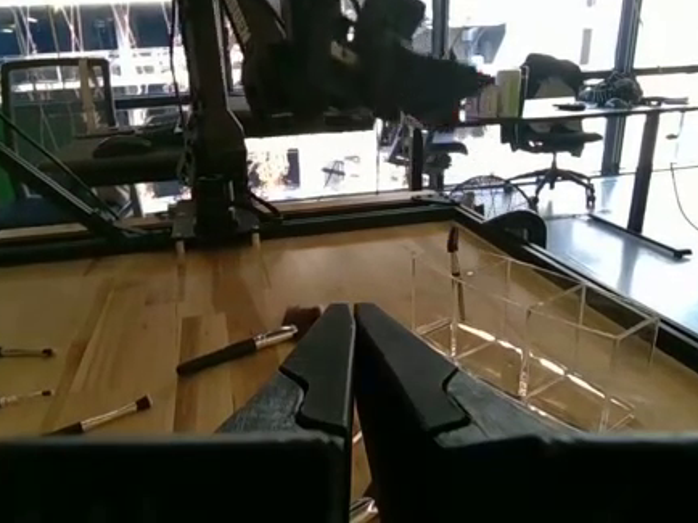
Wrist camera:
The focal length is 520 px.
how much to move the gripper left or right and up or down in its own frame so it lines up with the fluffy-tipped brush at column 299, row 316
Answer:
1.9 cm left, 20.4 cm down
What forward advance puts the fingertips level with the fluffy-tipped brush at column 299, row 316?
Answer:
36.4 cm
